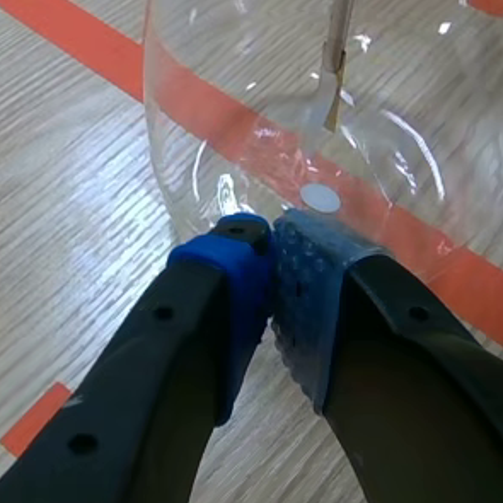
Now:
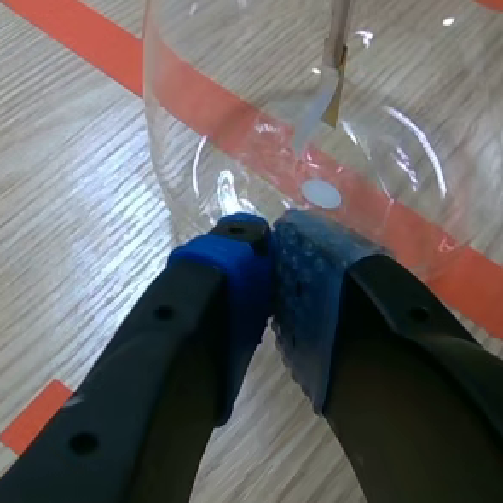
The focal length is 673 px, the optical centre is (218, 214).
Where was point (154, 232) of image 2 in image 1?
[154, 236]
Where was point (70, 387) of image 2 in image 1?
[71, 390]
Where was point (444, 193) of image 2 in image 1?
[442, 196]
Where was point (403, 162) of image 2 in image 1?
[401, 166]
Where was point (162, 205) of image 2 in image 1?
[163, 209]
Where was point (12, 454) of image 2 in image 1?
[12, 457]
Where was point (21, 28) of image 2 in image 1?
[21, 34]
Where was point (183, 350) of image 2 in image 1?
on the gripper
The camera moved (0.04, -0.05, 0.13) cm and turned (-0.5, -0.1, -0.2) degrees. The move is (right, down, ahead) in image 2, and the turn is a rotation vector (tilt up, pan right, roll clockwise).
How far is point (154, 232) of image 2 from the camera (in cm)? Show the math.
Match in image 1: (154, 236)
Lens distortion: small
With the camera's turn undone = (154, 236) rotated by (0.5, 0.1, 0.2) degrees = (155, 230)
Shift in y = 230 - 232 = -2 px, too small to triangulate
Estimated depth ~ 19.3 cm
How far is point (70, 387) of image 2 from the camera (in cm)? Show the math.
Match in image 1: (71, 390)
Lens distortion: small
With the camera's turn undone = (71, 390) rotated by (0.5, 0.1, 0.2) degrees = (72, 383)
Shift in y = 383 - 387 = -4 px, too small to triangulate
Estimated depth ~ 16.8 cm
